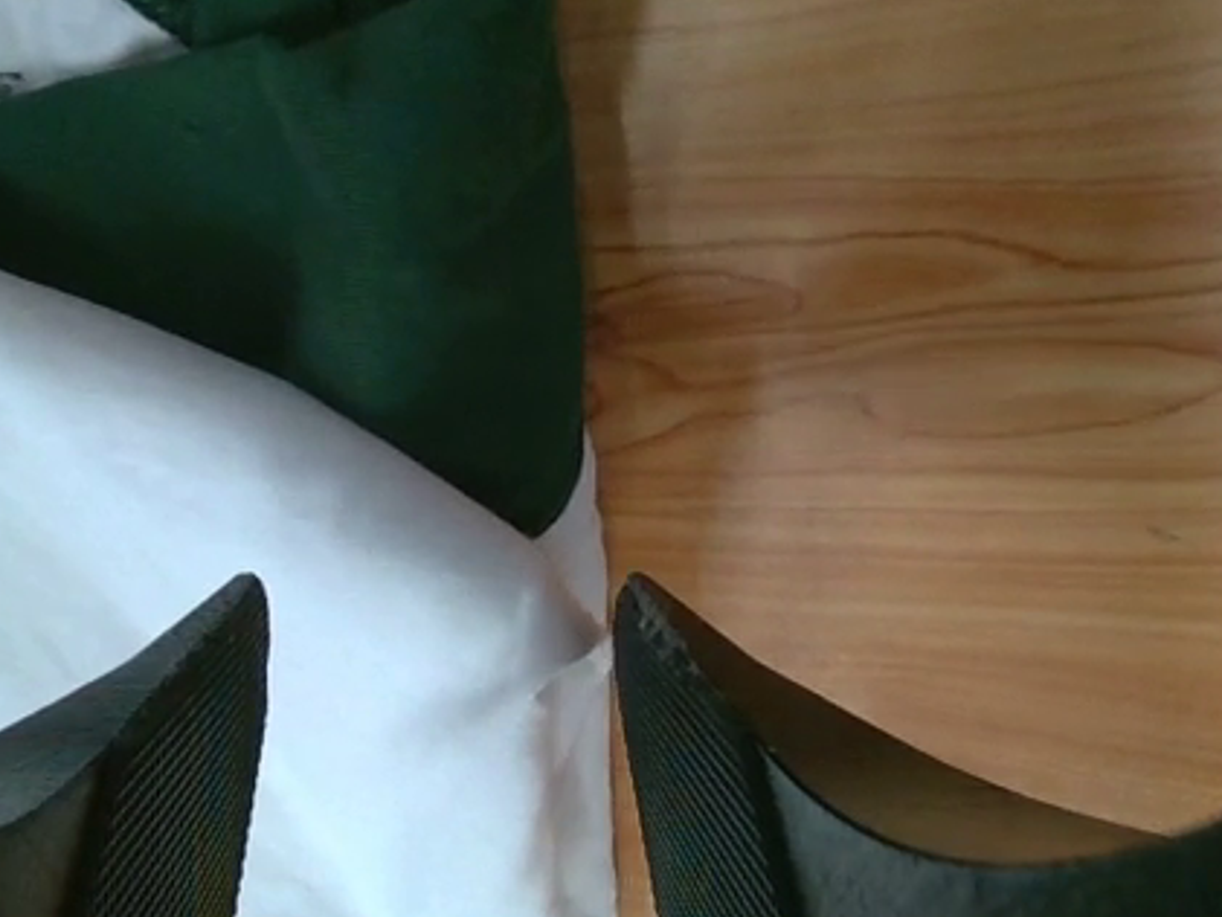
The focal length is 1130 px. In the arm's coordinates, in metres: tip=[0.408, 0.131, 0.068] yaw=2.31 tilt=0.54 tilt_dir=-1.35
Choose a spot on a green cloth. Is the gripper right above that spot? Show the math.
Green cloth: pixel (326, 195)
Going straight down, the gripper lands at: (469, 565)
Offset right in the picture ≈ -0.028 m
Offset up in the picture ≈ 0.044 m
Picture right, in the arm's axes = (cos(yaw), sin(yaw)) = (cos(2.31), sin(2.31)) = (-0.674, 0.739)
Picture up, in the arm's axes = (-sin(yaw), cos(yaw)) = (-0.739, -0.674)
Move = offset right × picture right + offset up × picture up = -0.028 × (-0.674, 0.739) + 0.044 × (-0.739, -0.674) = (-0.014, -0.050) m
Target = tip + move = (0.408, 0.131) + (-0.014, -0.050) = (0.394, 0.081) m
Length of the move = √((-0.014)² + (-0.050)²) = 0.052 m
Lined up (within 0.02 m)? 0.052 ≥ 0.02, so no
